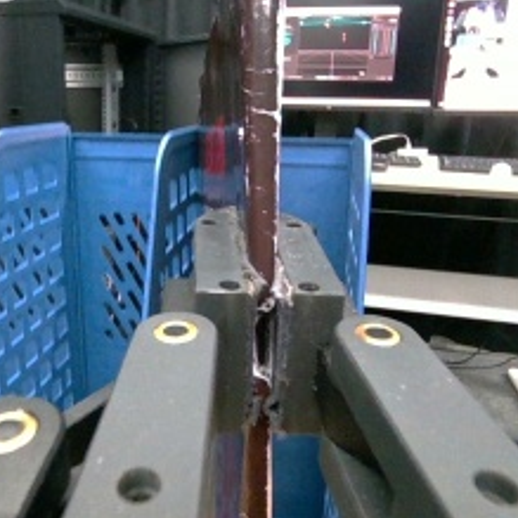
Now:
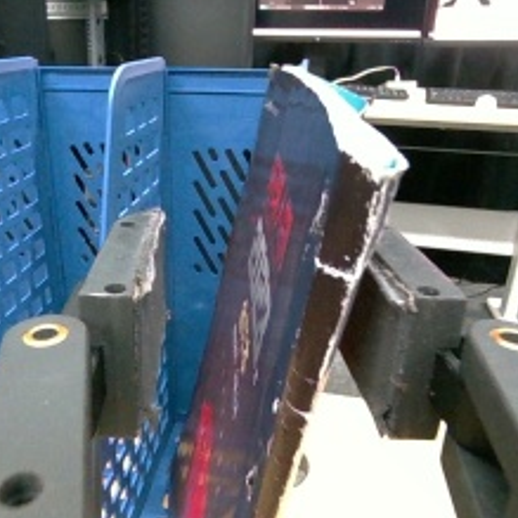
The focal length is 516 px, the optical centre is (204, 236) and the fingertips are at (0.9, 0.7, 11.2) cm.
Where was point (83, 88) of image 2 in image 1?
[117, 156]
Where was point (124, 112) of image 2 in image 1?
[169, 182]
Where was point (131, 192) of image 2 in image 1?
[171, 267]
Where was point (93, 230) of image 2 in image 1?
[119, 306]
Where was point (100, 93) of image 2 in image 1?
[135, 161]
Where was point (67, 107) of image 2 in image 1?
[98, 176]
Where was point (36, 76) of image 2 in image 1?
[68, 144]
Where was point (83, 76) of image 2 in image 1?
[117, 144]
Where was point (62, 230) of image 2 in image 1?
[87, 306]
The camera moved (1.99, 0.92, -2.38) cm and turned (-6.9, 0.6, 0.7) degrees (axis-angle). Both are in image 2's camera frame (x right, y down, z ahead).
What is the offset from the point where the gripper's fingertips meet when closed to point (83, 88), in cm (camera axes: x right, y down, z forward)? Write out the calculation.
In image 1: (117, 156)
Lens distortion: small
Corrected for the turn = (117, 156) rotated by (6.9, -0.6, -0.7) degrees = (108, 92)
Shift in x = 108 - 83 = 25 px
Pixels from centre = 108 - 204 = -96 px
Depth = (focal length * move right - pixels from centre * move ahead) / shift = (516 * 1.99 - (-96) * (-2.38)) / 25 = (1026.84 - 228.48) / 25 = 798.36 / 25 = 31.9 cm
Right of the camera = (x - centre x) * depth / focal length = (83 - 204) * 31.9 / 516 = -7.5 cm
Down from the camera = (y - centre y) * depth / focal length = (88 - 236) * 31.9 / 516 = -9.1 cm
From the fingertips = (right, down, depth) - fingertips = (-7.5, -9.1, 31.9) - (0.9, 0.7, 11.2) = (-8.4, -9.8, 20.7) cm
Between the fingers? no
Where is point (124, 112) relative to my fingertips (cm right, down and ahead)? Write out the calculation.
In image 1: (169, 182)
Lens distortion: small
Corrected for the turn = (169, 182) rotated by (6.9, -0.6, -0.7) degrees = (162, 118)
Shift in x = 162 - 124 = 38 px
Pixels from centre = 162 - 204 = -42 px
Depth = (focal length * move right - pixels from centre * move ahead) / shift = (516 * 1.99 - (-42) * (-2.38)) / 38 = (1026.84 - 99.96) / 38 = 926.88 / 38 = 24.4 cm
Right of the camera = (x - centre x) * depth / focal length = (124 - 204) * 24.4 / 516 = -3.8 cm
Down from the camera = (y - centre y) * depth / focal length = (112 - 236) * 24.4 / 516 = -5.9 cm
From the fingertips = (right, down, depth) - fingertips = (-3.8, -5.9, 24.4) - (0.9, 0.7, 11.2) = (-4.7, -6.6, 13.2) cm
Between the fingers? no
